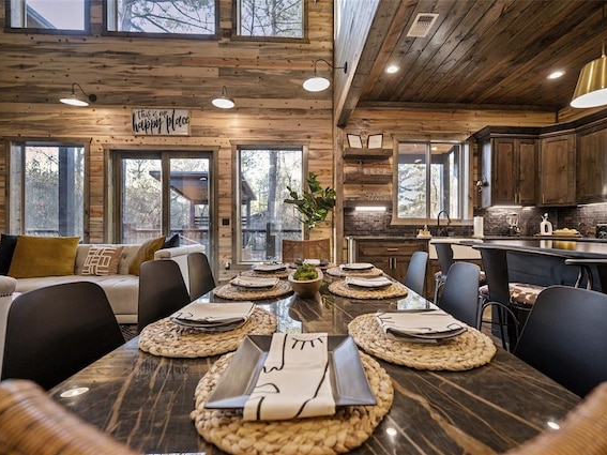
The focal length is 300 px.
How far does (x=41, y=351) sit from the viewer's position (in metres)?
0.86

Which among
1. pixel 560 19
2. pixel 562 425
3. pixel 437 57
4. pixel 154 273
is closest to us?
pixel 562 425

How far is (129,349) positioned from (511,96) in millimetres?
5414

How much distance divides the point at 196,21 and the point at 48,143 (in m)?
2.88

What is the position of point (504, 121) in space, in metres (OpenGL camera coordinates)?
(3.18, 1.67, -4.51)

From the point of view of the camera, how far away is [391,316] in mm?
914

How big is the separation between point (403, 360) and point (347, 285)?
2.70 feet

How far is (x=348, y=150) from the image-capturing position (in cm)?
426

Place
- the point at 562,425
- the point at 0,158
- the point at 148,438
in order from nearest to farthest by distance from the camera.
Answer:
1. the point at 562,425
2. the point at 148,438
3. the point at 0,158

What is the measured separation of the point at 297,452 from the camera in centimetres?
42

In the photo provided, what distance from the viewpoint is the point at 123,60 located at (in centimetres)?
450

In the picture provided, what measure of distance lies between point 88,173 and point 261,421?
208 inches

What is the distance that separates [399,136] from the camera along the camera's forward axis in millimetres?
4495

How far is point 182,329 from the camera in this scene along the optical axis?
93 cm

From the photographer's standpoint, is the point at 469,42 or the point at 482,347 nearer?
the point at 482,347

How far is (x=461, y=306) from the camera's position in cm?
129

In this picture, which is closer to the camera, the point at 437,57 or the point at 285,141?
the point at 437,57

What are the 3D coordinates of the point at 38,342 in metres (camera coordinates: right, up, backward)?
(-0.73, -0.32, -0.86)

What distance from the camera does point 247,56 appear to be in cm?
447

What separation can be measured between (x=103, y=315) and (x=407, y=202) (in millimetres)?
4235

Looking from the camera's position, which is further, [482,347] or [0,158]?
[0,158]

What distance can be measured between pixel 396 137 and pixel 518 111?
6.57 feet

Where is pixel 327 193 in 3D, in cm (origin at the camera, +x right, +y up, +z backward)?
(35, 49, -428)
